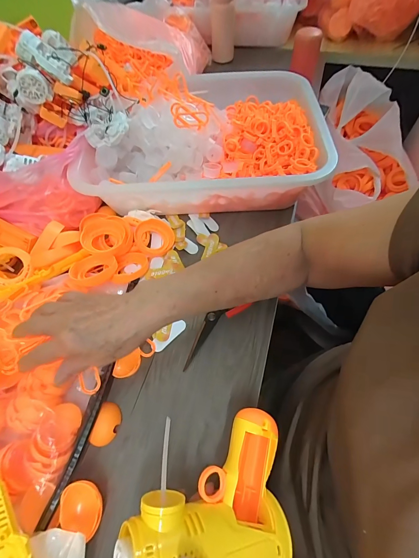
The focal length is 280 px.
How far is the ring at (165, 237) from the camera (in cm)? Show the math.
Opposite edges: (134, 238), (175, 238)
Physical size ≈ 6.1 cm
Size in pixels = 175 − 134 = 41 px
Distance from the camera = focal length × physical size / size in pixels = 280 × 6.1 / 41 = 41.7 cm
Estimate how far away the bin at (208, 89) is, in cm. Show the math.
Opposite edges: (68, 167), (337, 153)
Physical size ≈ 46.2 cm
Size in pixels = √((337 − 68)² + (167 − 153)²) = 269 px
Distance from the camera = focal length × physical size / size in pixels = 280 × 46.2 / 269 = 48.1 cm
